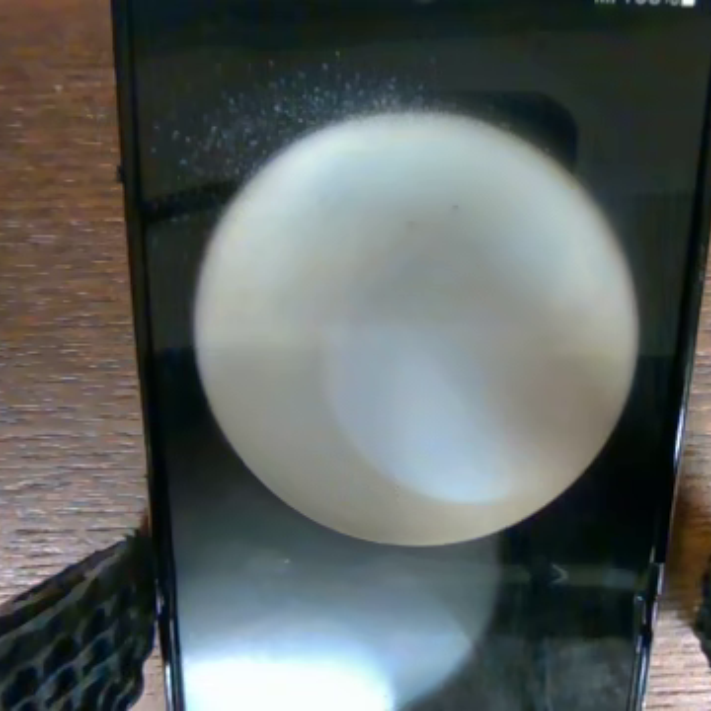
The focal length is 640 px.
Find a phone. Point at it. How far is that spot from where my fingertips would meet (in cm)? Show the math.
Where the fingertips would meet: at (439, 584), depth ~ 9.5 cm
Phone: at (315, 615), depth ~ 9.7 cm
Ahead = object depth - fingertip depth = 9.7 - 9.5 = 0.2 cm
Right of the fingertips ~ -1.9 cm
Down from the fingertips ~ 0.5 cm
Straight-line distance = sqrt(ahead**2 + right**2 + down**2) = sqrt(0.2**2 + (-1.9)**2 + 0.5**2) = 2.0 cm
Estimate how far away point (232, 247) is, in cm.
8.4
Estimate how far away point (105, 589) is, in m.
0.080
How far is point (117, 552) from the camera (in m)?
0.086
